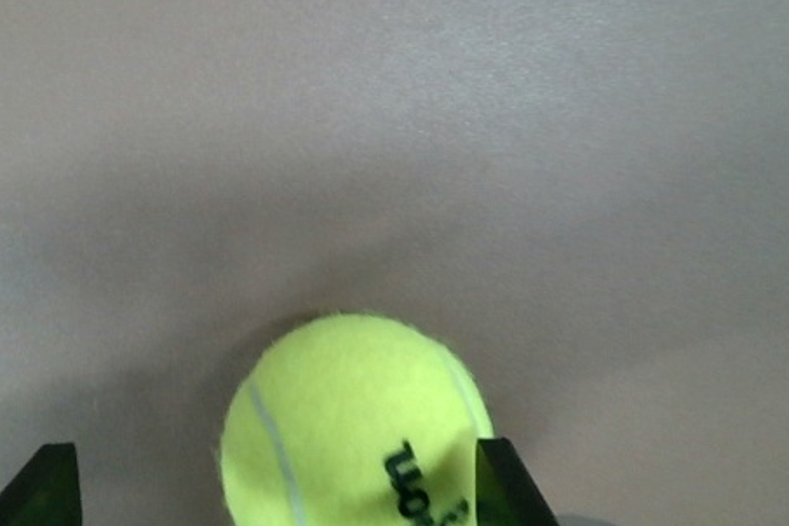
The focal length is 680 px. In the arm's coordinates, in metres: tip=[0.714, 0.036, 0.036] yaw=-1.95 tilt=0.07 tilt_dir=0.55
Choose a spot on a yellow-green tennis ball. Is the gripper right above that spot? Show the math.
Yellow-green tennis ball: at (356, 424)
Going straight down, the gripper lands at: (278, 455)
Gap right in the image ≈ 0.019 m
Gap up in the image ≈ 0.015 m
Image right, in the arm's axes = (cos(yaw), sin(yaw)) = (cos(-1.95), sin(-1.95)) = (-0.370, -0.929)
Image up, in the arm's axes = (-sin(yaw), cos(yaw)) = (0.929, -0.370)
Move = gap right × image right + gap up × image up = 0.019 × (-0.370, -0.929) + 0.015 × (0.929, -0.370) = (0.007, -0.023) m
New position = tip + move = (0.714, 0.036) + (0.007, -0.023) = (0.721, 0.013) m
Length of the move = √(0.007² + (-0.023)²) = 0.024 m
Lined up (within 0.02 m)? 0.024 ≥ 0.02, so no
